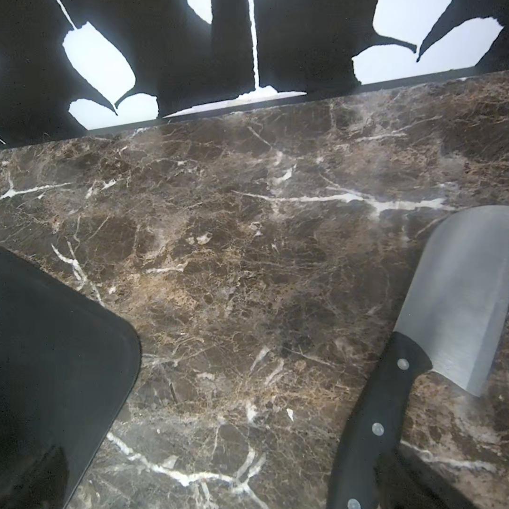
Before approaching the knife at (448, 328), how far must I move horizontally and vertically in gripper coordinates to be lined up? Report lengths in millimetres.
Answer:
Go 162 mm to the right and 42 mm down.
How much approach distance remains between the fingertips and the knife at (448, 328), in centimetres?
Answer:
Looks like 12.3 cm.
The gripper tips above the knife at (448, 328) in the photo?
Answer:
No.
